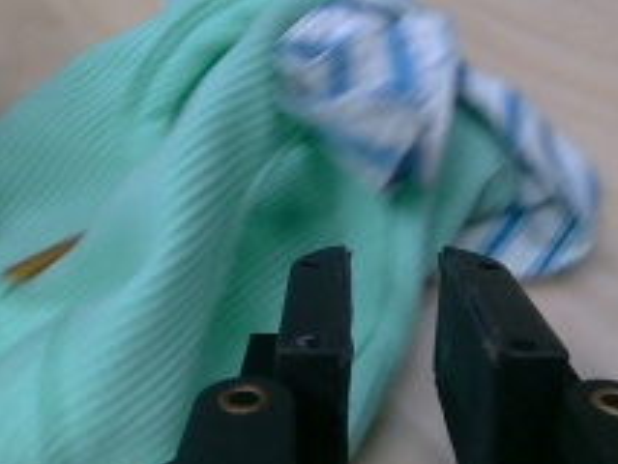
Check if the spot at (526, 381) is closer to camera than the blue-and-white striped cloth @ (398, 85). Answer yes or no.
yes
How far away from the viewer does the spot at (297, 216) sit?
approximately 13.5 centimetres
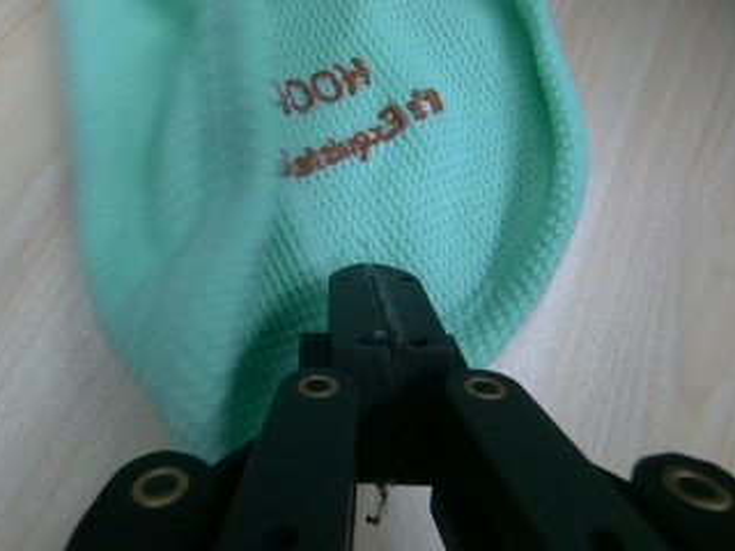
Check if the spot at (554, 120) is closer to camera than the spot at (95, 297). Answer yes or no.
no
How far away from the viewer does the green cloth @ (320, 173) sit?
approximately 11.8 centimetres
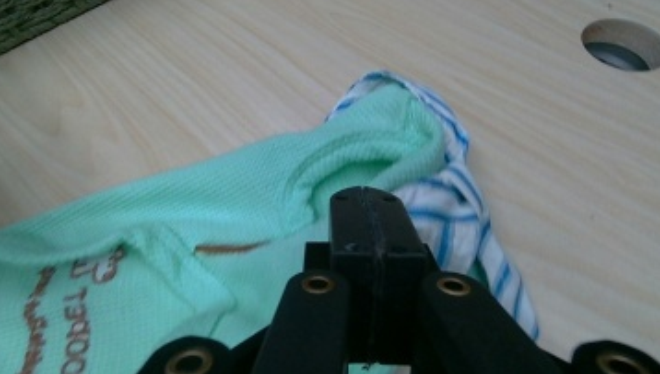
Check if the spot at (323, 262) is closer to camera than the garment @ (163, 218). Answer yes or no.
yes
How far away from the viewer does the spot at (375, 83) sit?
approximately 21.3 centimetres
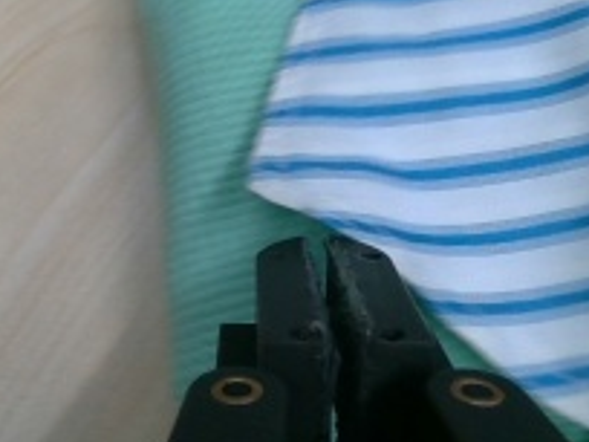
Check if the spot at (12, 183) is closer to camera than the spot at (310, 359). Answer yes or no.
no
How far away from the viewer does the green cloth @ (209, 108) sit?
approximately 13.3 centimetres
